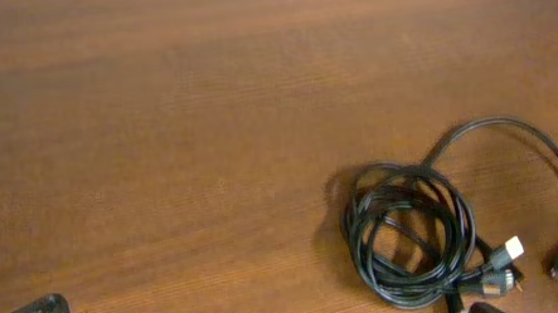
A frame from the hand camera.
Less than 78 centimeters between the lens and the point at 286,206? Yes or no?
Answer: yes
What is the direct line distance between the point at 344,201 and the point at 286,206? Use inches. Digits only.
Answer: 2.1
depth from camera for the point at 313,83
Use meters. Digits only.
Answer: 0.462
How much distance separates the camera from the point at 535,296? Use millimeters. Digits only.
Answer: 339
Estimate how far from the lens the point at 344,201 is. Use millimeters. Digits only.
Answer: 378
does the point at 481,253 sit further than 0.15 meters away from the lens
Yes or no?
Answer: yes
